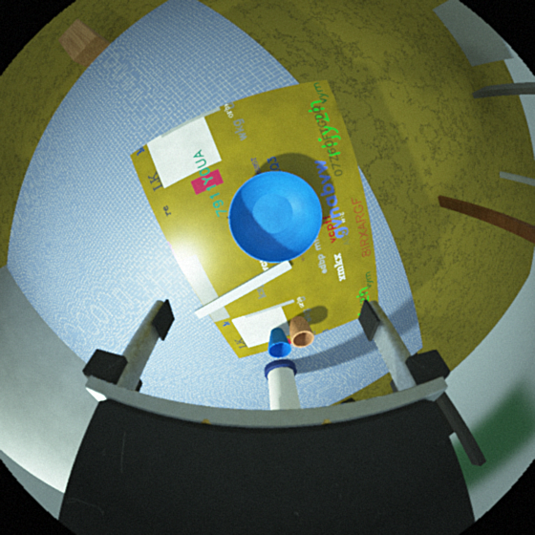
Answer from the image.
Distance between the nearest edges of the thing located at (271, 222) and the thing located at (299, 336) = 0.153 m
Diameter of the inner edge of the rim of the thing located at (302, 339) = 0.041 m
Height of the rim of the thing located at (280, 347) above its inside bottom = 0.052 m
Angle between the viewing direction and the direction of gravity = 25°
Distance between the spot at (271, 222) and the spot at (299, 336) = 0.255 m
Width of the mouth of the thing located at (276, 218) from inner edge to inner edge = 0.140 m
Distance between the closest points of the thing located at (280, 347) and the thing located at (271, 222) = 0.174 m
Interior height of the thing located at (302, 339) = 0.054 m
